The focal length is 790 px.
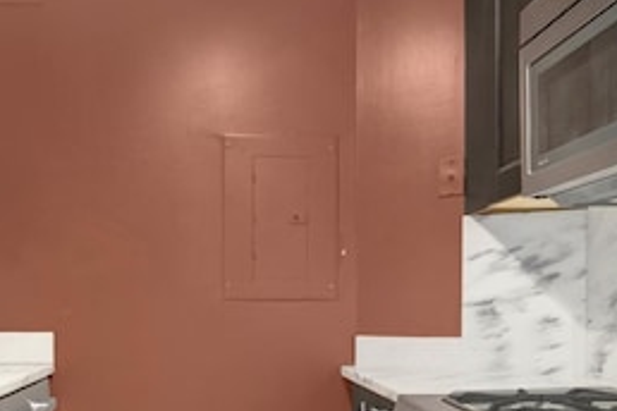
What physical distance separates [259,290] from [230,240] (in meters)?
0.19

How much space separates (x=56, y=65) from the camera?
2.67 meters

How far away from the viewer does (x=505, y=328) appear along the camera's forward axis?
2520 millimetres

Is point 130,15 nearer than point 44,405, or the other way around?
point 44,405

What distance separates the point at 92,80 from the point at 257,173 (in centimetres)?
63

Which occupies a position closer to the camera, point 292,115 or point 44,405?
point 44,405

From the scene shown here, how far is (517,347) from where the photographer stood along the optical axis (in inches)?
98.9

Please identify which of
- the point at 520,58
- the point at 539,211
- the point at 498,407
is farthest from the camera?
the point at 539,211

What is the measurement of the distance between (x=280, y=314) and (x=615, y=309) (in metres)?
1.02

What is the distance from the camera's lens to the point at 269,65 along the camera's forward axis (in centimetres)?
273

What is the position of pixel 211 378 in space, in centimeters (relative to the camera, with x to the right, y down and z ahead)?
(-33, 58, 259)

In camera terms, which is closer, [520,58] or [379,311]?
[520,58]

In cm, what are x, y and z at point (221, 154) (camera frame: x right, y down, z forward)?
(-29, -16, 267)

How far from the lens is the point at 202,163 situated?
267 cm

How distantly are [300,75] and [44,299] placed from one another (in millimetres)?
1131

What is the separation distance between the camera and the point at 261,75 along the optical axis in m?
2.72

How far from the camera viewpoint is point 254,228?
2.66 meters

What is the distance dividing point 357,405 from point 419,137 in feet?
2.87

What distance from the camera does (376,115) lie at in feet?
8.80

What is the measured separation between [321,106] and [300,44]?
0.22 metres

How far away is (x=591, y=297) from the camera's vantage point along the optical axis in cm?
248

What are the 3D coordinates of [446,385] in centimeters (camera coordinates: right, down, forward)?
(34, 46, 197)

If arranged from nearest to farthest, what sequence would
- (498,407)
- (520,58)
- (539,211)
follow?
1. (498,407)
2. (520,58)
3. (539,211)
